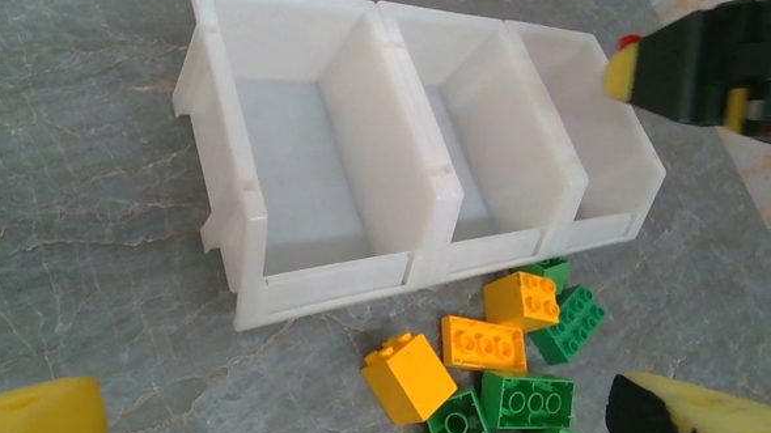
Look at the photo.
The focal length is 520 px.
Q: Suppose this picture is shown in an ordinary, unmirrored preview. Does the small orange-yellow rectangular plastic brick at pixel (406, 373) appear on the left or right side of the green lego at pixel (559, 340)?
A: left
Q: With a horizontal ruler's zero at the left edge of the photo, which has the larger reading, the green lego at pixel (559, 340) or the small orange-yellow rectangular plastic brick at pixel (406, 373)?
A: the green lego
